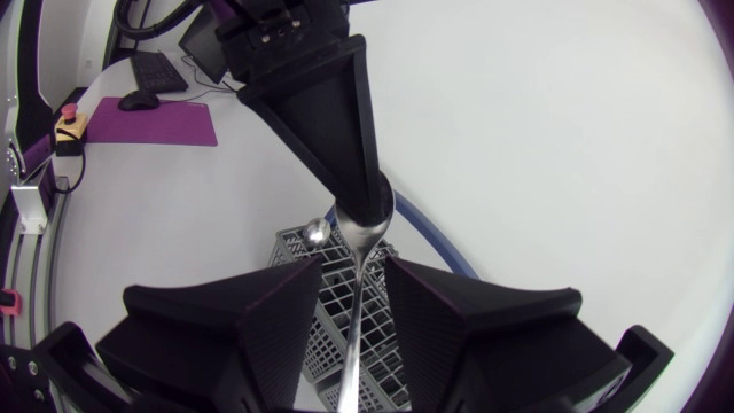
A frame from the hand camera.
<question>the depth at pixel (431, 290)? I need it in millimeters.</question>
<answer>~62 mm</answer>
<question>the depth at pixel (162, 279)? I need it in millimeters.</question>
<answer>~252 mm</answer>
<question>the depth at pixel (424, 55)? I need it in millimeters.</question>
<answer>~788 mm</answer>
